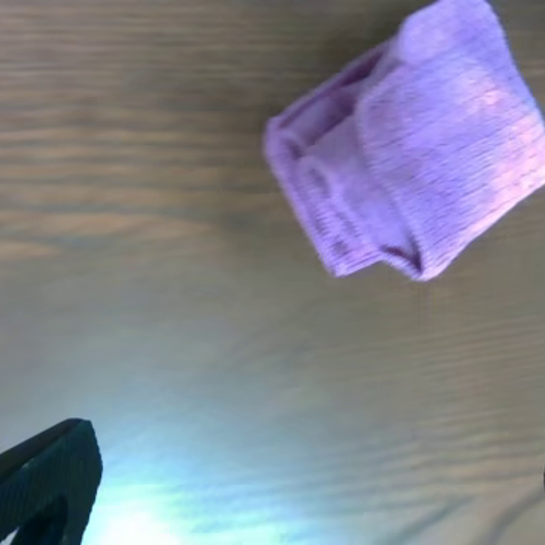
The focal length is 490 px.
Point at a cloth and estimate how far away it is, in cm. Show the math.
Position in the image: (411, 150)
Opposite edges: (307, 232), (518, 74)
Apparent size = √((518 - 307)² + (232 - 74)²) = 264 px
Real size ≈ 15.0 cm
Distance = focal length · real size / apparent size = 490 · 15.0 / 264 = 27.8 cm
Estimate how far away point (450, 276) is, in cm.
30.3
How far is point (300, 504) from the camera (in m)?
0.28
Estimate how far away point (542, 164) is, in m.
0.29
